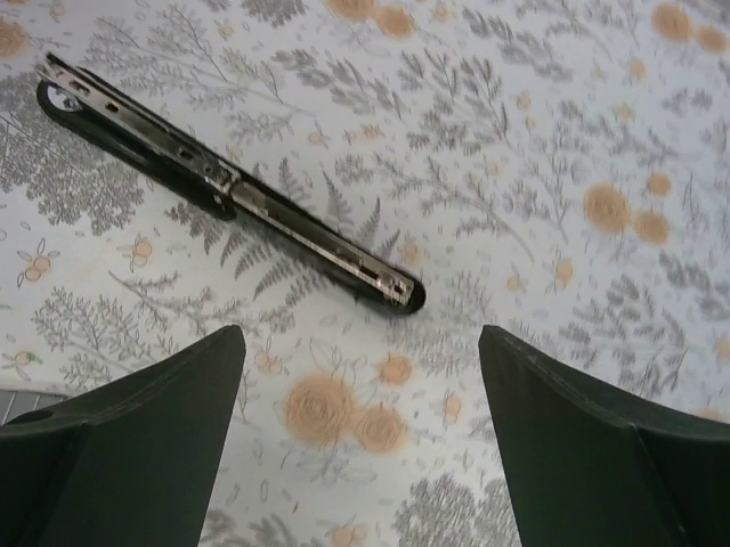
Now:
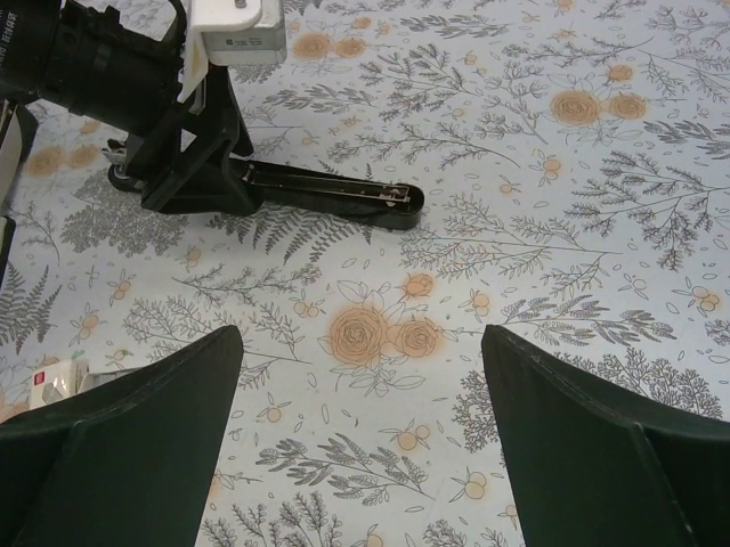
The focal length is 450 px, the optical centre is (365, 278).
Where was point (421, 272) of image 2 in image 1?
[402, 355]
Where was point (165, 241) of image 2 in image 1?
[108, 217]
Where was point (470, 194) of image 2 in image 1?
[476, 277]
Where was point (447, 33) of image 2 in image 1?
[509, 54]
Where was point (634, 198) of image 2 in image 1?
[624, 336]
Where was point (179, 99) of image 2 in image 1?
moved
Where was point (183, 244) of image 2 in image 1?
[130, 229]
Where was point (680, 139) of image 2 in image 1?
[683, 284]
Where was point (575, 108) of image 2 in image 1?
[605, 210]
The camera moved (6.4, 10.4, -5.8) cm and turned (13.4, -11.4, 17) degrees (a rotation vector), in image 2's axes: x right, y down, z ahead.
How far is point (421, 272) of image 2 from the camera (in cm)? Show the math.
Same point in image 1: (402, 355)
Lens distortion: small
Without the rotation = (402, 355) rotated by (-13.4, 11.4, -17) degrees = (540, 444)
Shift in y = 444 - 272 = 172 px
Pixels from centre = 444 - 278 = 166 px
Depth = (focal length * move down - pixels from centre * move ahead) / shift = (450 * 10.4 - 166 * (-5.8)) / 172 = (4680 - (-962.8)) / 172 = 5642.8 / 172 = 32.8 cm
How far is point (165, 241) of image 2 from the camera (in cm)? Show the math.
Same point in image 1: (108, 217)
Lens distortion: small
Without the rotation = (108, 217) rotated by (-13.4, 11.4, -17) degrees = (222, 382)
Shift in y = 382 - 241 = 141 px
Pixels from centre = 382 - 278 = 104 px
Depth = (focal length * move down - pixels from centre * move ahead) / shift = (450 * 10.4 - 104 * (-5.8)) / 141 = (4680 - (-603.2)) / 141 = 5283.2 / 141 = 37.5 cm
